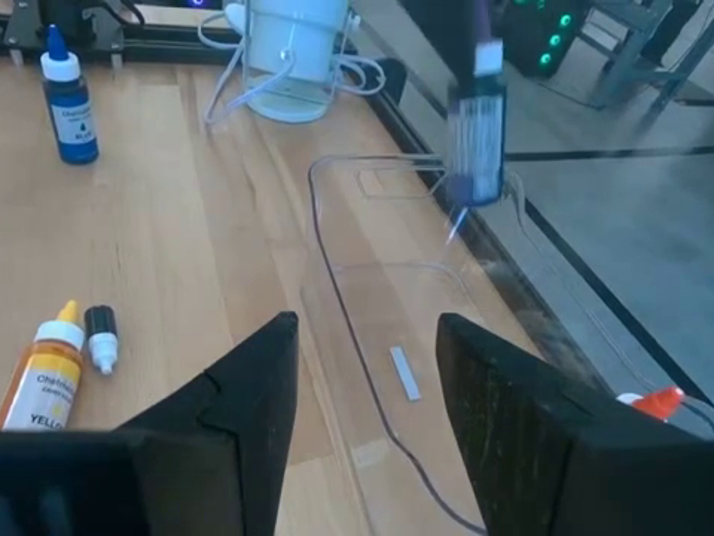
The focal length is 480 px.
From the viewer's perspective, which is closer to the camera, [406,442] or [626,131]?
[406,442]

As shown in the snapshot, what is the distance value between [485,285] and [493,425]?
0.382 m

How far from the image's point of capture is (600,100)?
3.325 meters

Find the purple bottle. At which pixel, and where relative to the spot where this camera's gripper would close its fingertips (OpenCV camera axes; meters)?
[476,134], offset (0.071, -0.101, 0.195)

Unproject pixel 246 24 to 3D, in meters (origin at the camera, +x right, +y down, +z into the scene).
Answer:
(-0.123, -0.268, 0.528)

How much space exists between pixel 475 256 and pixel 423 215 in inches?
2.71

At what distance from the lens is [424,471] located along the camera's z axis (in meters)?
0.312

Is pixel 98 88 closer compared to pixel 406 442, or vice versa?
pixel 406 442

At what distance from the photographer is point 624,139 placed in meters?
3.045

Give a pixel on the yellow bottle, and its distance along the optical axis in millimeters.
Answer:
(36,377), 256 millimeters

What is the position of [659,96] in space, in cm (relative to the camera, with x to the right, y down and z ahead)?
(212.0, -120.8, 356.5)

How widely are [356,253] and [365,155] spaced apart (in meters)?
0.167

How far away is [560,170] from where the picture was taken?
8.468ft

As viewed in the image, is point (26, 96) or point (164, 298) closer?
point (164, 298)

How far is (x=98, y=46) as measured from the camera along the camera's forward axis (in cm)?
55.1

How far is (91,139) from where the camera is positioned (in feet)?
1.399

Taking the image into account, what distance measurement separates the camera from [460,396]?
95mm

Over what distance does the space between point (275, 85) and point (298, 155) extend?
91 millimetres

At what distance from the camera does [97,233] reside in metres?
0.382
